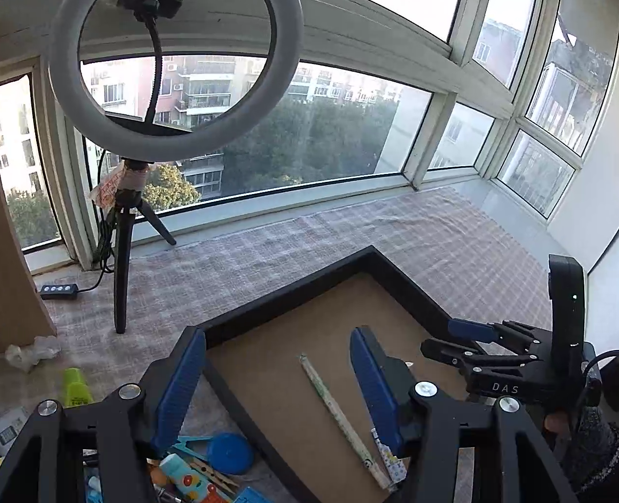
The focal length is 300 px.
> What's the 3D distance the spot at pixel (509,154) to the spot at pixel (163,256)?
Options: 155.8 centimetres | 73.3 centimetres | 331.1 centimetres | 703.7 centimetres
155.8 centimetres
> the camera and the spot at pixel (262,143) less than 40 centimetres apart?
Options: No | Yes
No
> Let me know the depth of the spot at pixel (312,190).
Options: 68.3 centimetres | 34.8 centimetres
68.3 centimetres
> What's the range from the camera to the spot at pixel (133,279)?
Options: 9.3 centimetres | 39.3 centimetres | 19.1 centimetres
39.3 centimetres
